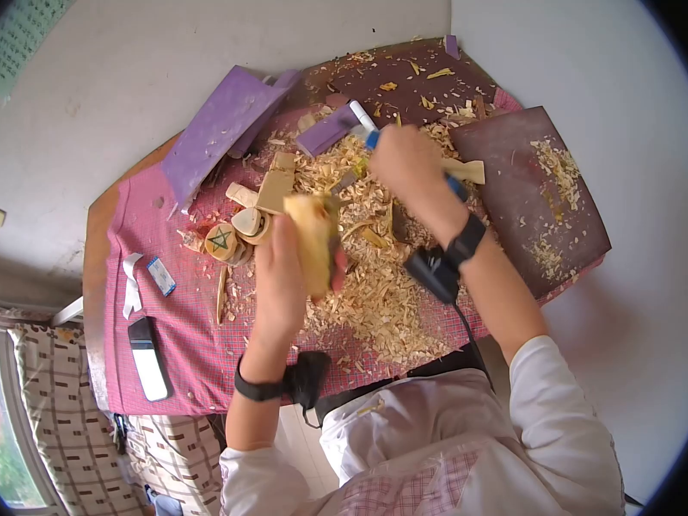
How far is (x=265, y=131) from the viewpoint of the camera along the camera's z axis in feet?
1.38

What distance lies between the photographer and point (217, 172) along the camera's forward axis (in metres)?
0.40

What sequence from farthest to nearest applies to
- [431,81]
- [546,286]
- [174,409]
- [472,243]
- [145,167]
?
[145,167]
[431,81]
[174,409]
[546,286]
[472,243]

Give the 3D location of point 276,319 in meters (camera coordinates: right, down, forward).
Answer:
(-0.054, 0.049, 0.204)

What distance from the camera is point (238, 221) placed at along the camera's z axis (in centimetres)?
33.4

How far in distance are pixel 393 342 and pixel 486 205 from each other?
8.76 inches

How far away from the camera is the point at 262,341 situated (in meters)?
0.21

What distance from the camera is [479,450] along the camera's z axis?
0.20 m

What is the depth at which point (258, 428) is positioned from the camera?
0.24 meters

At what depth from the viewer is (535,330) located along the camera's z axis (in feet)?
0.78

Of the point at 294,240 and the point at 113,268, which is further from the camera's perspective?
the point at 113,268

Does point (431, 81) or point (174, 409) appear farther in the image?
point (431, 81)

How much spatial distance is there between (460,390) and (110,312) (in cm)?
70.1

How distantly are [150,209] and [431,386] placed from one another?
64.4 centimetres

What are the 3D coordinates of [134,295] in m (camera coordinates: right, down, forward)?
(-0.396, 0.073, 0.382)

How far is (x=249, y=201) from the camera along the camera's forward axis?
0.38 metres

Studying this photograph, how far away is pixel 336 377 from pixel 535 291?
29.2 cm

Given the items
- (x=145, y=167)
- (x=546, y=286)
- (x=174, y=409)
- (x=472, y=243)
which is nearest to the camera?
(x=472, y=243)

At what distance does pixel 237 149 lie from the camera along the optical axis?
0.38 m

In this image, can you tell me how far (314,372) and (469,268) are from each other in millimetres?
193

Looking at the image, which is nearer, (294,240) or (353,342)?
(294,240)

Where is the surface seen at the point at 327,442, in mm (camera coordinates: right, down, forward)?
(-26, 361, 427)

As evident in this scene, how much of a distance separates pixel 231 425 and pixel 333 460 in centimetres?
30.0
